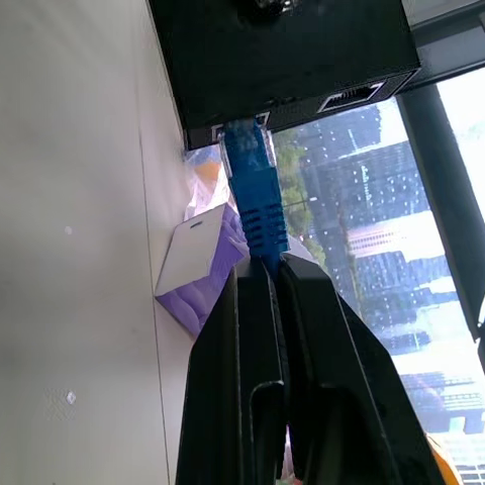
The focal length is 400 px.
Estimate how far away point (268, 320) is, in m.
0.067
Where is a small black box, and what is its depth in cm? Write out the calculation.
Pixel: (304, 61)
Edges: (169, 74), (407, 24)
Apparent span = sqrt((407 - 169)^2 + (74 - 24)^2) = 243 px
Actual span: about 5.0 cm
Depth = focal length * actual span / apparent span = 400 * 5.0 / 243 = 8.2 cm
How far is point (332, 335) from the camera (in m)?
0.064
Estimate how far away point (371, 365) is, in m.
0.062
